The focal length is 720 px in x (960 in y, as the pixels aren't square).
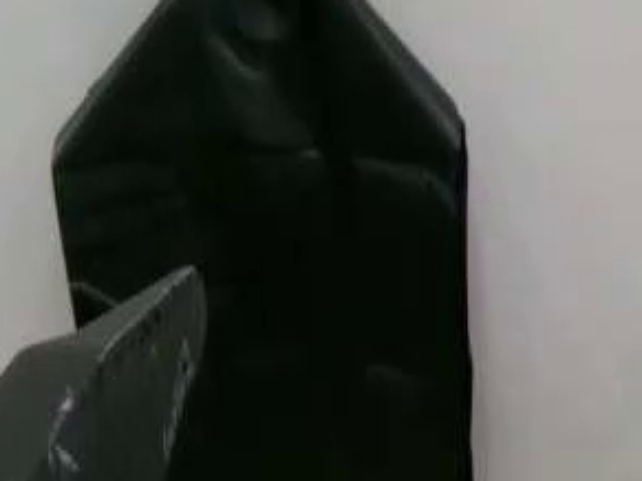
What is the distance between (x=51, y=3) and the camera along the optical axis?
555 mm

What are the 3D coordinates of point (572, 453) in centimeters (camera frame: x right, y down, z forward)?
(20.1, 12.9, 55.0)

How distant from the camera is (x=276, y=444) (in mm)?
580

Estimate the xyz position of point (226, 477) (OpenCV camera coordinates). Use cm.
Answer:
(-7.5, 14.3, 58.4)

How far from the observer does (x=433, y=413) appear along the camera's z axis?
1.658ft

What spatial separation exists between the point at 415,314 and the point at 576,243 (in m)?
0.132

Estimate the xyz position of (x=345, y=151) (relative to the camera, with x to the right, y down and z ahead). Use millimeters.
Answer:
(17, -47, 517)

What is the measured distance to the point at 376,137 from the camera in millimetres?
496

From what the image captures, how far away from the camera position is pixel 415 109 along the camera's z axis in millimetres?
473

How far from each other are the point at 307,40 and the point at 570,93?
189 millimetres

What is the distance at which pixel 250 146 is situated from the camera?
53.8 centimetres

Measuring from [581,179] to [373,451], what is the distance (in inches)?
8.59

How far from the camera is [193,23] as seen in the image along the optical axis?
52.0 cm

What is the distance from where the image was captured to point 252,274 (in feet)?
1.825

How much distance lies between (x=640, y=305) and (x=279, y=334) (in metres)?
0.280

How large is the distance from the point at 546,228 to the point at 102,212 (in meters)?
0.322

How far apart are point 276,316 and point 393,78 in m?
0.171

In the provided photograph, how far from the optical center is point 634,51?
487 millimetres
